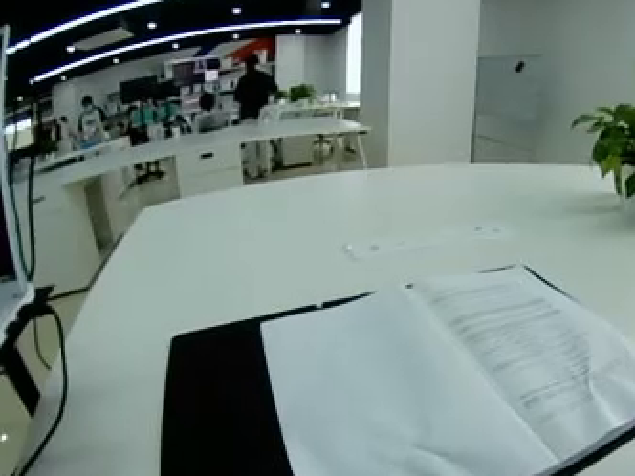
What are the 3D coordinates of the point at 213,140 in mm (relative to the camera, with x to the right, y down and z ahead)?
(-697, -646, 2533)

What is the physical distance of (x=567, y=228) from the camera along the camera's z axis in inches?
26.92

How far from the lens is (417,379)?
0.334 meters

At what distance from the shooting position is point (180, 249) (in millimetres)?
733

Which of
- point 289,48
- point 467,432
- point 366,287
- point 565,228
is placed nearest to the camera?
point 467,432

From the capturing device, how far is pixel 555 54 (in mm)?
2658

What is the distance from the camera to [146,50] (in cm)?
603.5

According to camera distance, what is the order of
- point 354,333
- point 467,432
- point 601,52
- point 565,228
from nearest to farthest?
point 467,432 → point 354,333 → point 565,228 → point 601,52

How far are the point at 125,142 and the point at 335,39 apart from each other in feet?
13.214

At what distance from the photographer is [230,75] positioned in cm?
505.8

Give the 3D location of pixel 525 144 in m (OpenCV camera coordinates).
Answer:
(1.750, -0.896, 3.146)

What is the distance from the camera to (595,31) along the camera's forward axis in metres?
2.238

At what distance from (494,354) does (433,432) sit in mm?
115

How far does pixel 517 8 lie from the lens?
3019 millimetres

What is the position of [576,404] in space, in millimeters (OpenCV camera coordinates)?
(214, 136, 264)

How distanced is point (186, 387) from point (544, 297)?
0.421 metres

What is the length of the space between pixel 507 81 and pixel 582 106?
833 mm

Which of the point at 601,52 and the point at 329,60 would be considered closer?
the point at 601,52

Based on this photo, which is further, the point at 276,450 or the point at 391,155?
the point at 391,155

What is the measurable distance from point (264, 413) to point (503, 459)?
0.669 feet

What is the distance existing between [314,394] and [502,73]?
3.695m

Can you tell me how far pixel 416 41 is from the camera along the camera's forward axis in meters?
2.672

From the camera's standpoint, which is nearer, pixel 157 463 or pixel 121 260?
pixel 157 463
